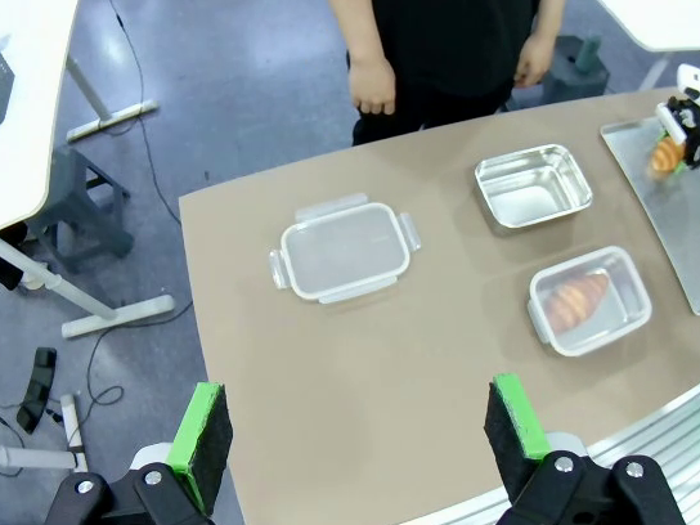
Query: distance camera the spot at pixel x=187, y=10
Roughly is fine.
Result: 2269 millimetres
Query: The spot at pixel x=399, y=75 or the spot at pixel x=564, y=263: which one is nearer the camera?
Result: The spot at pixel x=564, y=263
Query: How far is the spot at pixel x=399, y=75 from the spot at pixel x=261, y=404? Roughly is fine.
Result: 628 millimetres
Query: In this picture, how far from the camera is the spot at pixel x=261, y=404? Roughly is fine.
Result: 648 millimetres
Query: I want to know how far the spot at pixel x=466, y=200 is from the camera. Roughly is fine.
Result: 760 millimetres
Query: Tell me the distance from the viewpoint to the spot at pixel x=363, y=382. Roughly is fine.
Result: 655 millimetres
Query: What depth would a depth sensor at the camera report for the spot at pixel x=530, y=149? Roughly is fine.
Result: 728 millimetres
